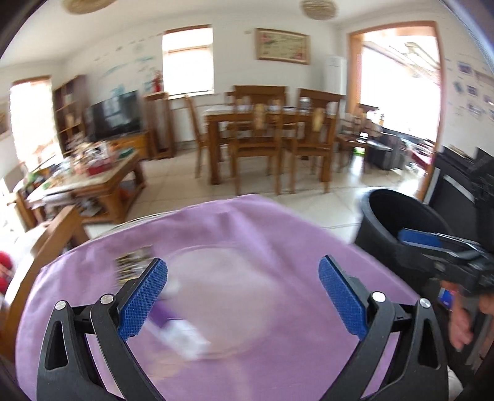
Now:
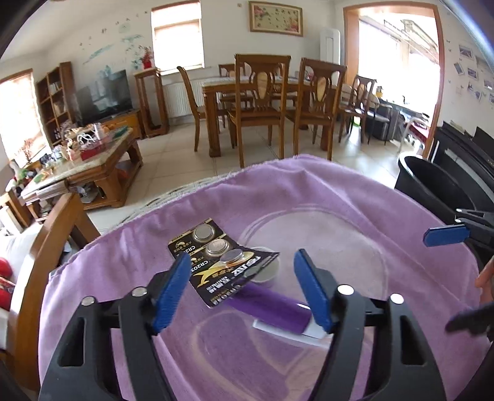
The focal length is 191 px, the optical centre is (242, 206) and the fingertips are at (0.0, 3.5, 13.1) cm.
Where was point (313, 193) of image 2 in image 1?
[231, 233]
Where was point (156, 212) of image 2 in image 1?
[115, 235]
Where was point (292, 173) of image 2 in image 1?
[218, 214]
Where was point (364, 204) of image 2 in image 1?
[281, 245]
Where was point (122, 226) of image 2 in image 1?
[91, 242]
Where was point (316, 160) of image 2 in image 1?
[255, 201]
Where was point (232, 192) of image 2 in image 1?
[168, 226]
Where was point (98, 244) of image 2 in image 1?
[73, 253]
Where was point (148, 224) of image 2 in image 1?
[108, 243]
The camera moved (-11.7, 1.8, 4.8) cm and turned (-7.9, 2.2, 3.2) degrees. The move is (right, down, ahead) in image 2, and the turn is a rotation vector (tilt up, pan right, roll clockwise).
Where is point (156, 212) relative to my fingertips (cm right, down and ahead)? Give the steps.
Match in image 1: (115, 235)
Lens distortion: too large to triangulate
Depth ≈ 21.5 cm
Right of the camera ≈ -10.5 cm
Down from the camera ≈ 0.7 cm
Offset = (right, down, depth) − fingertips = (-10.5, 0.7, 21.5) − (0.0, 3.5, 13.1) = (-10.5, -2.8, 8.4) cm
Between the fingers? no
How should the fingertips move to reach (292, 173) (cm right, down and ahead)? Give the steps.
Match in image 1: (218, 214)
Lens distortion: small
With the camera's turn undone = (218, 214) rotated by (7.9, -2.2, -3.2) degrees = (210, 189)
Shift in x = 210 − 292 = -82 px
Pixels from centre = 210 − 242 = -32 px
Depth = (focal length × move right − pixels from centre × move ahead) / shift = (191 × (-11.7) − (-32) × 4.8) / (-82) = (-2234.7 − (-153.6)) / (-82) = -2081.1 / (-82) = 25.4 cm
Right of the camera ≈ 6.9 cm
Down from the camera ≈ -4.5 cm
Offset = (right, down, depth) − fingertips = (6.9, -4.5, 25.4) − (0.0, 3.5, 13.1) = (6.9, -8.0, 12.3) cm
Between the fingers? no
